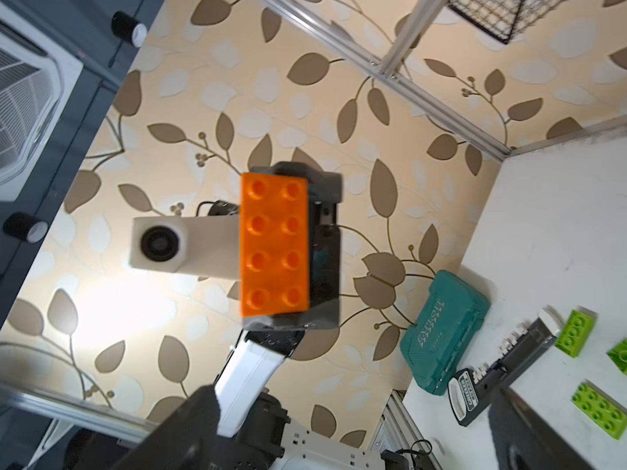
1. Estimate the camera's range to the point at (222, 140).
approx. 0.827 m
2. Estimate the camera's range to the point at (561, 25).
approx. 0.431 m
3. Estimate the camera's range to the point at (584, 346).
approx. 0.388 m
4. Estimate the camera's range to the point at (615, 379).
approx. 0.338 m
